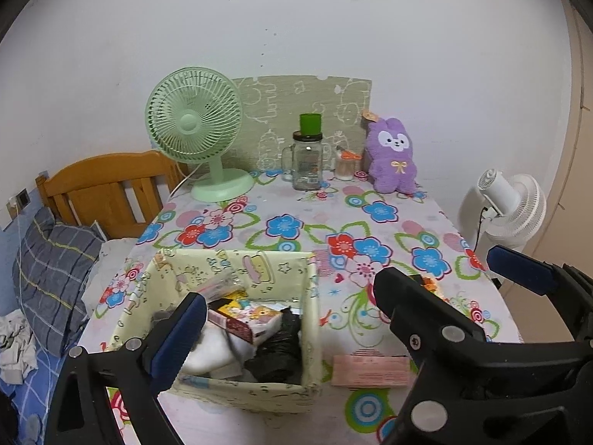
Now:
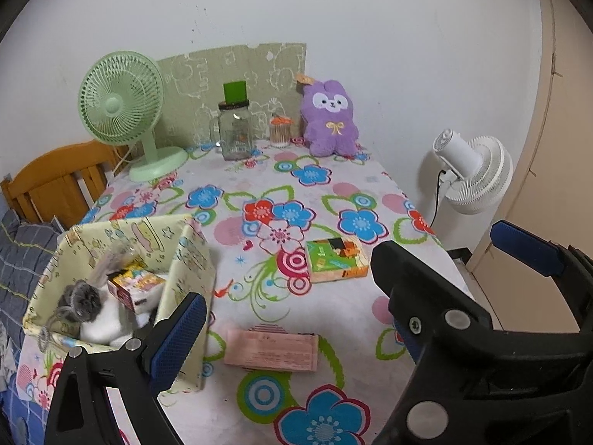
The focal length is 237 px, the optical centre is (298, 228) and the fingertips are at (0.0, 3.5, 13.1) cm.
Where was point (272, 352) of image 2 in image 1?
[374, 373]
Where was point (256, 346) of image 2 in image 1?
[360, 368]
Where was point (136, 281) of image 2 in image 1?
[247, 312]
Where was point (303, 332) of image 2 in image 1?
[396, 354]
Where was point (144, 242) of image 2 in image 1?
[253, 274]
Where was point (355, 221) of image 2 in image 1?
[425, 258]
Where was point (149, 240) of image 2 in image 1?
[260, 273]
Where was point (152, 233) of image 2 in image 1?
[267, 266]
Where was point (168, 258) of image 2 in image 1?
[278, 290]
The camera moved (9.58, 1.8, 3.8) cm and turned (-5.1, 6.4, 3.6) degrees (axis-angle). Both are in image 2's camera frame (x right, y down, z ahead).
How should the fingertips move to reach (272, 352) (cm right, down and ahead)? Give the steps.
Match in image 1: (374, 373)
Lens distortion: too large to triangulate
Depth: about 20.6 cm
Right of the camera: about -2.5 cm
Down from the camera: about 12.0 cm
Offset = (right, down, depth) - fingertips = (-2.5, 12.0, 20.6) - (0.0, 3.5, 13.1) = (-2.5, 8.5, 7.5) cm
Between the fingers? no
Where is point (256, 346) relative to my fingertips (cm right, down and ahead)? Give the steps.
Match in image 1: (360, 368)
Lens distortion: too large to triangulate
Depth: about 21.0 cm
Right of the camera: about -4.2 cm
Down from the camera: about 11.6 cm
Offset = (right, down, depth) - fingertips = (-4.2, 11.6, 21.0) - (0.0, 3.5, 13.1) = (-4.2, 8.1, 7.9) cm
Between the fingers? no
